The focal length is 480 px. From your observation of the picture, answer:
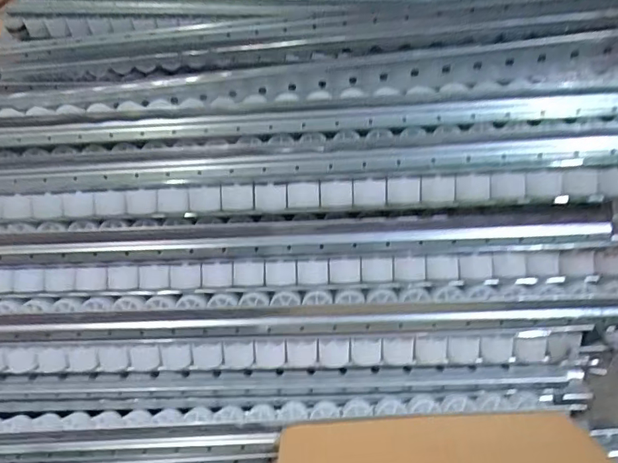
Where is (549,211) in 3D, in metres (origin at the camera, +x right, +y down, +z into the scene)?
(0.263, -0.022, 0.540)

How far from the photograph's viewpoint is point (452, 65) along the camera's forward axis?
59.0 cm

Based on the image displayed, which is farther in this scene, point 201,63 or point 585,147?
point 201,63

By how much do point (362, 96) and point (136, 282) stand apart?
33.1cm

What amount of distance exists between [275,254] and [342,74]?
0.789 feet

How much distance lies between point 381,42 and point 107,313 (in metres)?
0.480

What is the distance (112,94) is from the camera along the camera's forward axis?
2.018 feet

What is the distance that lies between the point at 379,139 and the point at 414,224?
101 mm

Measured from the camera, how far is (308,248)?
1.772 ft

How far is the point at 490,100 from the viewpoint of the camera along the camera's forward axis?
0.540 meters

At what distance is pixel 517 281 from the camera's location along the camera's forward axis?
0.545m

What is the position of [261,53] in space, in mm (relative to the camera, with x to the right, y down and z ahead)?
(-65, -244, 663)

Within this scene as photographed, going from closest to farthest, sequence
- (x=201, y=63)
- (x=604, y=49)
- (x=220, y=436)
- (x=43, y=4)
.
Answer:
1. (x=220, y=436)
2. (x=604, y=49)
3. (x=201, y=63)
4. (x=43, y=4)

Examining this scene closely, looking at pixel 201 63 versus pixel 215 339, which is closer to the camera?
pixel 215 339

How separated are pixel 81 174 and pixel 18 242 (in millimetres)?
104

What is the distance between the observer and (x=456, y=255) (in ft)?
1.786

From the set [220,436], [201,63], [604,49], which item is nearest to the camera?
[220,436]

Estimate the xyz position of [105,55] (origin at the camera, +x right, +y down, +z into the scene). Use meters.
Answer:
(-0.297, -0.258, 0.699)

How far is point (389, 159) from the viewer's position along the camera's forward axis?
1.730 feet

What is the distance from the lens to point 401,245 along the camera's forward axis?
54.2cm

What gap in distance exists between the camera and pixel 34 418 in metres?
0.558

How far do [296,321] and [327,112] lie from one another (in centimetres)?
23.5
